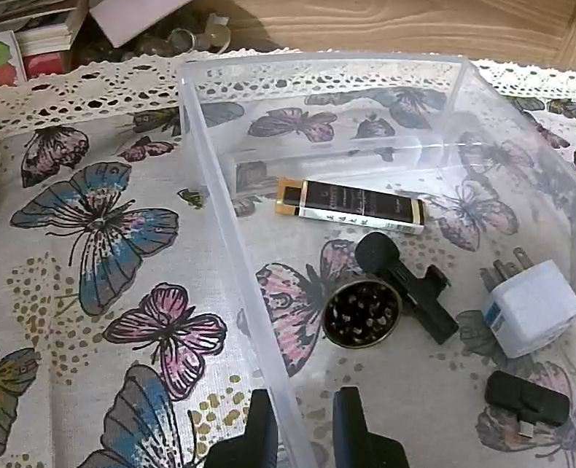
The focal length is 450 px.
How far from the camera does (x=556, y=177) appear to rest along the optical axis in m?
0.182

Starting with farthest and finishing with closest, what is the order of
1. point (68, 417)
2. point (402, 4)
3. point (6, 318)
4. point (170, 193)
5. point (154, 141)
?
1. point (402, 4)
2. point (154, 141)
3. point (170, 193)
4. point (6, 318)
5. point (68, 417)

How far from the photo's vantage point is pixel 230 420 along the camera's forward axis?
6.22 inches

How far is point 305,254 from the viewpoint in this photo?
0.218 metres

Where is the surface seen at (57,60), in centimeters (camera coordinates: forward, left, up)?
(22.6, 13.5, 10.6)

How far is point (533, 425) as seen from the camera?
16.4 cm

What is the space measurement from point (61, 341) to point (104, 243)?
0.056 metres

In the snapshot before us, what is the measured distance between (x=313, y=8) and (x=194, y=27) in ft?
0.407

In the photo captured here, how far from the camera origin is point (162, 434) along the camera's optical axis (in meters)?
0.152

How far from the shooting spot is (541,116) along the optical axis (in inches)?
13.85

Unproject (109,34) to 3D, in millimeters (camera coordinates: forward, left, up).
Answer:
(252, 114, 130)

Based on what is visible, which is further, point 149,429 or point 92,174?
point 92,174

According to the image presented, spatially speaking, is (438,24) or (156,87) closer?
(156,87)

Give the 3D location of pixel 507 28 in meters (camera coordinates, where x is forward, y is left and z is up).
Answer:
(0.418, -0.237, 0.237)

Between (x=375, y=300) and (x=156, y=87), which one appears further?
(x=156, y=87)

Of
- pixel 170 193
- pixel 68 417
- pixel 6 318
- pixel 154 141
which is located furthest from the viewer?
pixel 154 141

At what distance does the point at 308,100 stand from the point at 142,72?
108 millimetres

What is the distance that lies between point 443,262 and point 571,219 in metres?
0.071

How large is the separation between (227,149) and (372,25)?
0.242m

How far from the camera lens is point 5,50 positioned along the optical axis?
0.660 ft

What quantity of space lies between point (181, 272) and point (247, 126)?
0.081 metres

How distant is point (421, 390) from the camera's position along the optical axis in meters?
0.174

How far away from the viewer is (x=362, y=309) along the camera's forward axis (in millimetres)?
176
